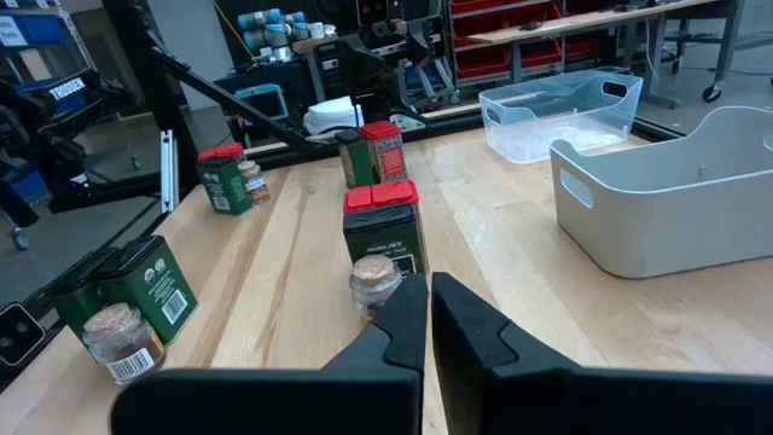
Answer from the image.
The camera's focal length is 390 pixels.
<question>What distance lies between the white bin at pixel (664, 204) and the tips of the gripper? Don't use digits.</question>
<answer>twenty-four centimetres</answer>
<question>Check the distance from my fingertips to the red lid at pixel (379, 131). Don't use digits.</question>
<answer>forty-four centimetres</answer>
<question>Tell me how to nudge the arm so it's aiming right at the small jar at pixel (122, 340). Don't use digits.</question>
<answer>left by twenty-one centimetres / down by thirteen centimetres</answer>
